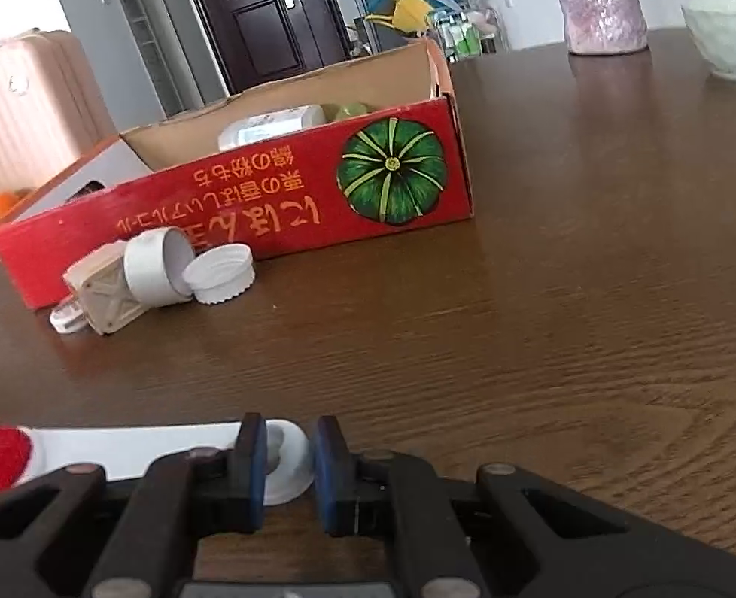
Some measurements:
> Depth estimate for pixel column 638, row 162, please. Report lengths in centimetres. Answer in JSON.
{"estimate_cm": 31.4}
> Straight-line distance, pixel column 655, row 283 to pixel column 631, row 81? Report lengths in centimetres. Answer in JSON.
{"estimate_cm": 33.9}
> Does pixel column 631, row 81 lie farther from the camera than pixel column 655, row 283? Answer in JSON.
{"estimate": true}
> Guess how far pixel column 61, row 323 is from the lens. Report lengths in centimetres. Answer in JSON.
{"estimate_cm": 31.5}
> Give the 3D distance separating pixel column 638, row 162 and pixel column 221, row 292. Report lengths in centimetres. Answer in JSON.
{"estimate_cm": 26.3}
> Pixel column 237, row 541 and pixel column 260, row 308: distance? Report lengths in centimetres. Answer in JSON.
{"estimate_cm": 14.2}
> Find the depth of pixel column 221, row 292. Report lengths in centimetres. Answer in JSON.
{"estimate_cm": 29.5}
